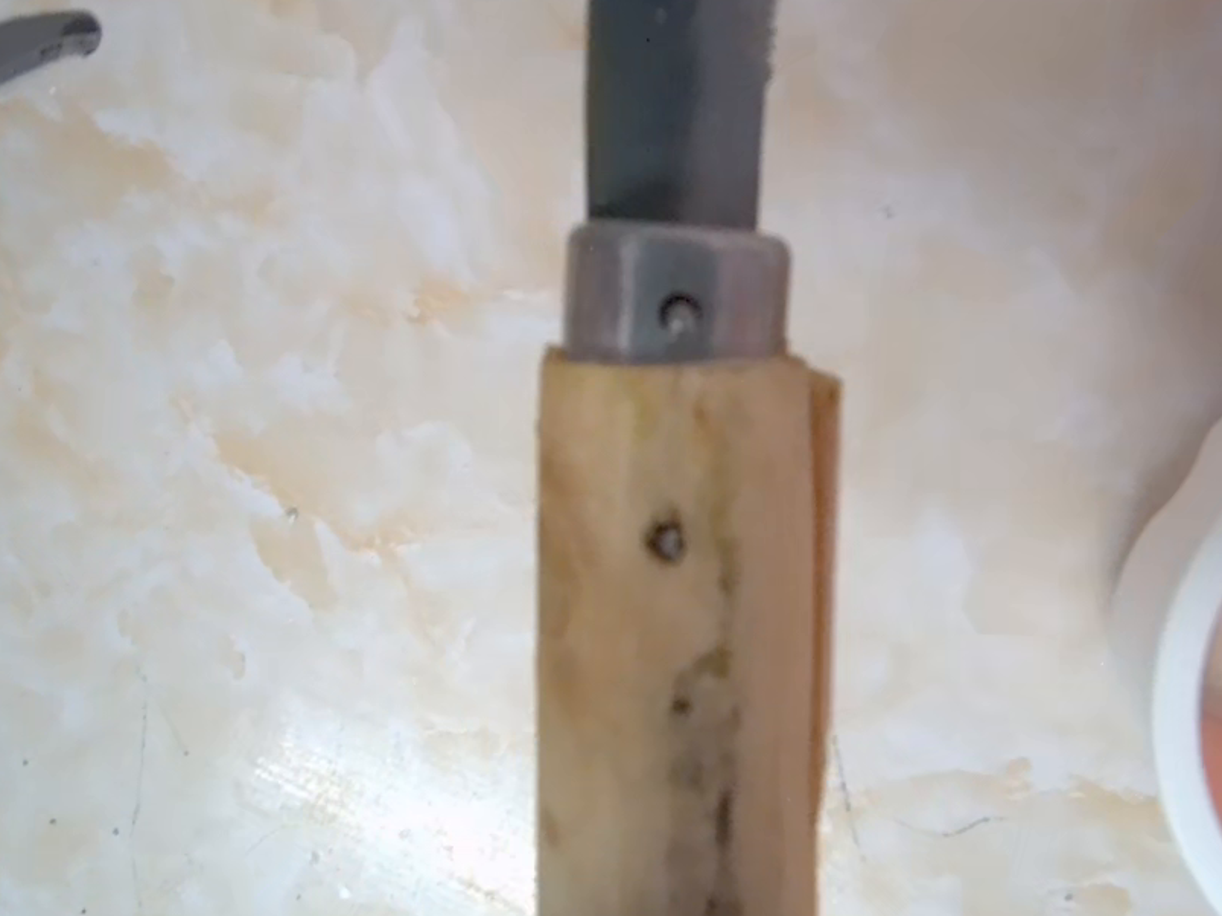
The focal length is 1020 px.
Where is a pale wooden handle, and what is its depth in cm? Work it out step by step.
Pixel: (681, 600)
Endpoints: (539, 872), (815, 875)
Apparent size = sqrt((815 - 539)^2 + (875 - 872)^2) = 276 px
Physical size: about 1.9 cm
Distance from the camera = focal length * physical size / apparent size = 1020 * 1.9 / 276 = 7.0 cm
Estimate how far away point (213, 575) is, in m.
0.268
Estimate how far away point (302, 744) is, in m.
0.266
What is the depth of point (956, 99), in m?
0.251
